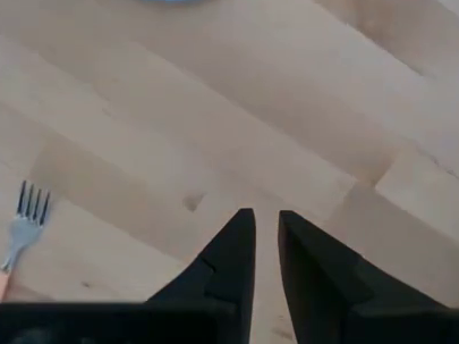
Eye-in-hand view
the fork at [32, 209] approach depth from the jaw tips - 18.1 cm.
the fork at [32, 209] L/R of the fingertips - Left.
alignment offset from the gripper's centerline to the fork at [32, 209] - Left: 18.6 cm; down: 9.2 cm.
